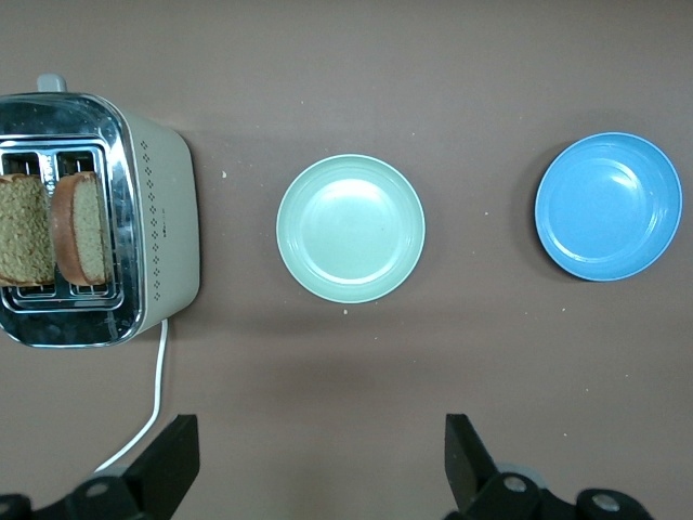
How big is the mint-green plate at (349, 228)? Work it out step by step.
Physical size ≈ 20.0 cm
Edge pixels: (276, 229), (426, 229)
Size in pixels = 426 - 276 = 150 px
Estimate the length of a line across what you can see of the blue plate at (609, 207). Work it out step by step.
Physical size ≈ 19.8 cm
Edge pixels: (608, 132), (608, 281)
Size in pixels = 281 - 132 = 149 px
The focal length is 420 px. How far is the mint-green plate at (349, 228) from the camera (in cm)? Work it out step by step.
Depth = focal length × physical size / size in pixels = 420 × 20.0 / 150 = 56.0 cm
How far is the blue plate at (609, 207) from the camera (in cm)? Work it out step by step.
Depth = focal length × physical size / size in pixels = 420 × 19.8 / 149 = 55.8 cm
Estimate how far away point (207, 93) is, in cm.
56.0
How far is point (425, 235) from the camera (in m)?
0.585
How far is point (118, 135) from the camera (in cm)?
39.5
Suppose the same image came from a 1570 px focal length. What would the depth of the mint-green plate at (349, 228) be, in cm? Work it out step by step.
Depth = focal length × physical size / size in pixels = 1570 × 20.0 / 150 = 209.3 cm
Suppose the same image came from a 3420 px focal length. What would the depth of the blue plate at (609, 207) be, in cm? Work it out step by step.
Depth = focal length × physical size / size in pixels = 3420 × 19.8 / 149 = 454.5 cm
